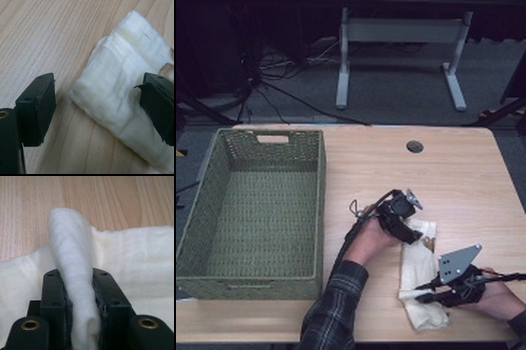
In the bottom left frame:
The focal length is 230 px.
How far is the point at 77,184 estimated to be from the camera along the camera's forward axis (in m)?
0.15

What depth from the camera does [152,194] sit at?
5.81 inches

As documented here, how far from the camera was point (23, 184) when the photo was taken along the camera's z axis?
0.493 ft

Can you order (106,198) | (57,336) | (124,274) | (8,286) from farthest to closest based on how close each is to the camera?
(106,198) > (124,274) > (8,286) > (57,336)

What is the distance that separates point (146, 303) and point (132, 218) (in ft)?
0.18

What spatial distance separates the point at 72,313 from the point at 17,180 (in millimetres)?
111

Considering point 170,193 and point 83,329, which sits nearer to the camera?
point 83,329

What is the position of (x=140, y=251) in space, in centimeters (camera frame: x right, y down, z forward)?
(2.8, -0.6, 12.7)

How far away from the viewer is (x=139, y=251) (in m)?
0.13

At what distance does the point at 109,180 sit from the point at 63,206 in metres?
0.04

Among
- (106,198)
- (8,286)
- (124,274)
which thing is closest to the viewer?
(8,286)

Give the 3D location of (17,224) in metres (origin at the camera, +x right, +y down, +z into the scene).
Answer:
(-0.042, -0.024, 0.135)

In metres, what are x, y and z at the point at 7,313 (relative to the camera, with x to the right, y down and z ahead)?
(-0.033, 0.021, 0.091)

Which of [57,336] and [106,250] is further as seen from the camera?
[106,250]

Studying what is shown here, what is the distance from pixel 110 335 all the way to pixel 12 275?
50mm

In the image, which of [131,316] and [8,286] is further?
[8,286]

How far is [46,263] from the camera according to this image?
104 mm

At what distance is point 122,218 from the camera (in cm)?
13.8

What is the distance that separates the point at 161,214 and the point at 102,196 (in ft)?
0.12

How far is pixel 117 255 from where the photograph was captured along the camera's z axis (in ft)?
0.36

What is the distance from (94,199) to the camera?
0.475 feet

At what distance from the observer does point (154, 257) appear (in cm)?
12.6
